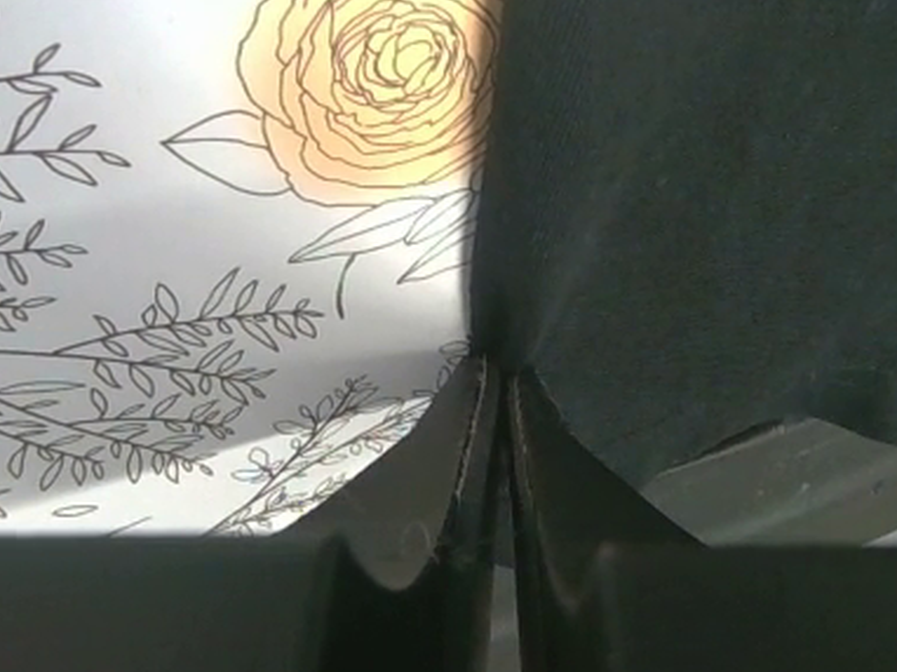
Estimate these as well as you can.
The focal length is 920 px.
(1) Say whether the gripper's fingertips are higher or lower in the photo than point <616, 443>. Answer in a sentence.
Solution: The gripper's fingertips are higher in the photo.
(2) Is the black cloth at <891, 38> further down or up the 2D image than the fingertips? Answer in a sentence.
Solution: In the 2D image, the black cloth at <891, 38> appears further up.
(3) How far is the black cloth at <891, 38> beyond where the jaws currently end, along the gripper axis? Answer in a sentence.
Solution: For the fingertips to be even with the black cloth at <891, 38>, the arm must advance 2.8 centimeters.
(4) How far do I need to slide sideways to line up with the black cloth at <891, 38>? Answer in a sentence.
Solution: The TCP must translate sideways to align with the black cloth at <891, 38>, by 5.7 centimeters right.
